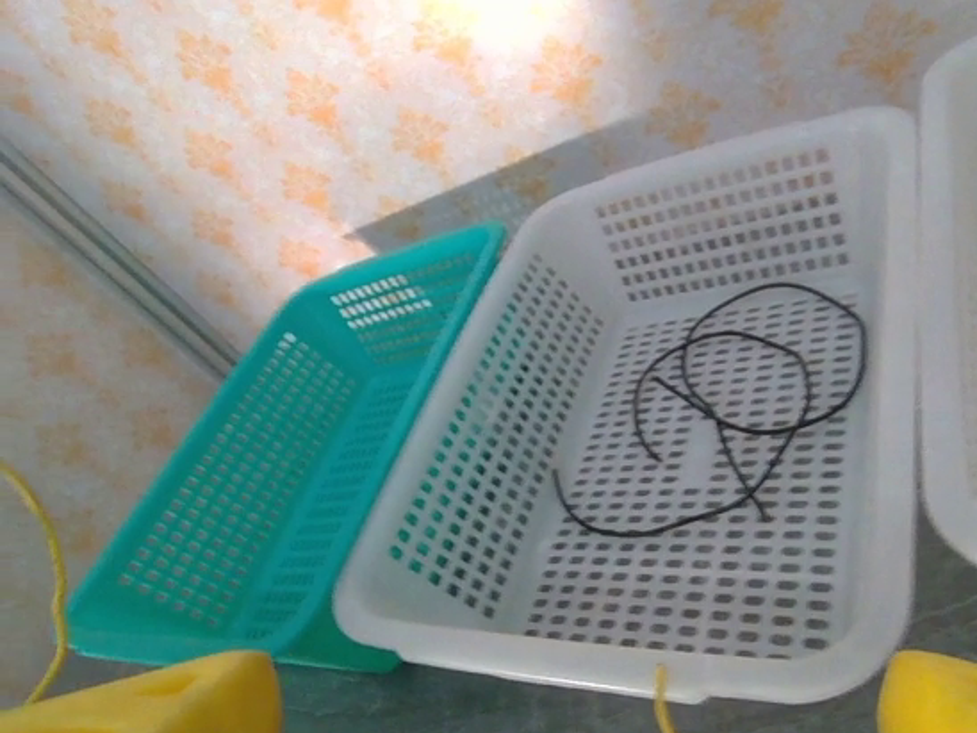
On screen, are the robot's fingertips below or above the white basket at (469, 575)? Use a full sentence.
In the picture, the robot's fingertips are below the white basket at (469, 575).

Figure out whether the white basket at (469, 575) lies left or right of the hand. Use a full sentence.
To reach the white basket at (469, 575), the hand has to go left.

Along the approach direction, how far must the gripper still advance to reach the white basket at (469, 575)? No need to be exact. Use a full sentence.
The along-axis distance from the fingertips to the white basket at (469, 575) works out to 252 millimetres.

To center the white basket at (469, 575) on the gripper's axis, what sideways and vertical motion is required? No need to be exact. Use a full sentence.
To center the white basket at (469, 575) on the tool axis, the gripper moves 62 millimetres left and 180 millimetres down.

